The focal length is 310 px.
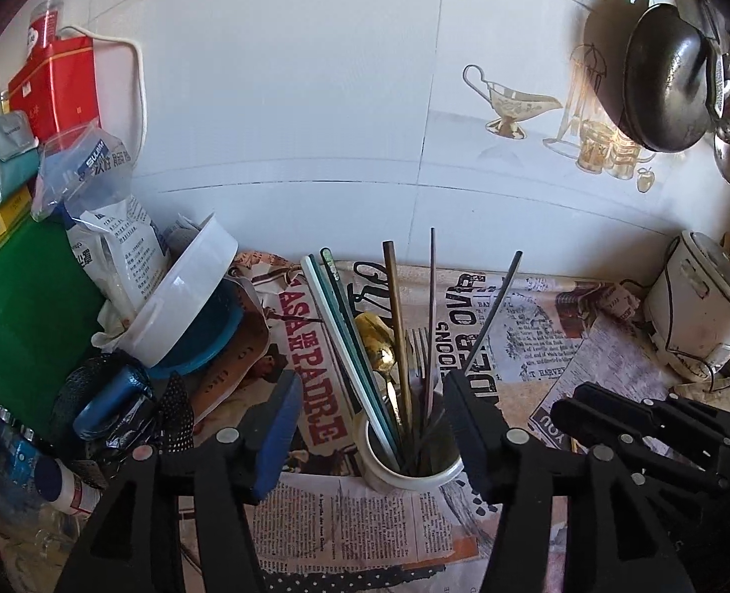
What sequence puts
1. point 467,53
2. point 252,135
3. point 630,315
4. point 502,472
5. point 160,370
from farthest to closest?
point 630,315, point 252,135, point 160,370, point 467,53, point 502,472

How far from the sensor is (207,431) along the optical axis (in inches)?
11.47

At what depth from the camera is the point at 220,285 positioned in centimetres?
34.4

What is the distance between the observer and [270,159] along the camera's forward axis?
1.072ft

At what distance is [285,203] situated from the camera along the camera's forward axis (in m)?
0.37

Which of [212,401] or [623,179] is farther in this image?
[623,179]

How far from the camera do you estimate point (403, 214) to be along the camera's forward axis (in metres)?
0.39

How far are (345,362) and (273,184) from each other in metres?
0.25

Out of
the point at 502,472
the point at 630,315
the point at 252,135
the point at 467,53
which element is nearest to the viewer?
the point at 502,472

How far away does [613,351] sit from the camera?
15.44 inches

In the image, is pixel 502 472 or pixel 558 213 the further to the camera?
pixel 558 213

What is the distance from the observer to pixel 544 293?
469 mm

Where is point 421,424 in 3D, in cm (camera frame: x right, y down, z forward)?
(4.8, 11.0, 24.4)

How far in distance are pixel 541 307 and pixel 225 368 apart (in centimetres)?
48.5

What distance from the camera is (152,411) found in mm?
243

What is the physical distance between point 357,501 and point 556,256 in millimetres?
451

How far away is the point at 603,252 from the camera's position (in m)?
0.42

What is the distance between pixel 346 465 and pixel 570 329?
1.334 feet

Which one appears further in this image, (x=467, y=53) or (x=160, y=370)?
(x=160, y=370)

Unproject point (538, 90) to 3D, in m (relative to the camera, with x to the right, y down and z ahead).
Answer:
(0.201, -0.244, 0.256)

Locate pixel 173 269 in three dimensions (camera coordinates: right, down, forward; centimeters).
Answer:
(-16.6, -2.4, 22.8)

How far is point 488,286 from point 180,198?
45.3 centimetres

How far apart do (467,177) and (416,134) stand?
0.281 ft
